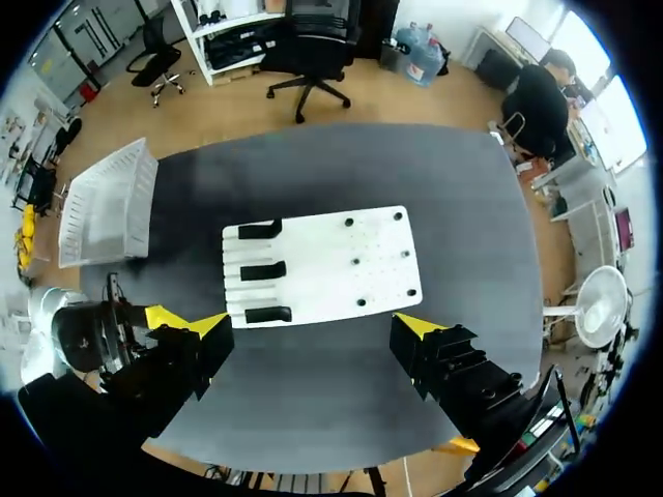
Camera distance of pixel (198,206)?
Options: 656 mm | 346 mm
=> 346 mm
How far into the scene is the board at (342,260), counting from the camera?
Options: 486 mm | 319 mm | 740 mm | 210 mm
=> 319 mm
Give me the depth of pixel (420,329).
Options: 123 mm | 83 mm
=> 83 mm
Which lies at the greater depth: pixel (337,117) or pixel (304,183)?
Options: pixel (304,183) | pixel (337,117)
=> pixel (337,117)
How far does the camera sit from pixel (412,159)?
Options: 366 mm | 185 mm
=> 366 mm
From the camera's point of view, is pixel (420,272) more than 600 mm away?
Options: No | Yes
=> No
What's the camera depth reading for pixel (335,422)?
Options: 744 mm | 445 mm | 159 mm | 266 mm
=> 266 mm
Calculate the distance from pixel (304,183) to the board at (342,260).
Options: 140 mm | 476 mm | 76 mm | 258 mm
=> 140 mm
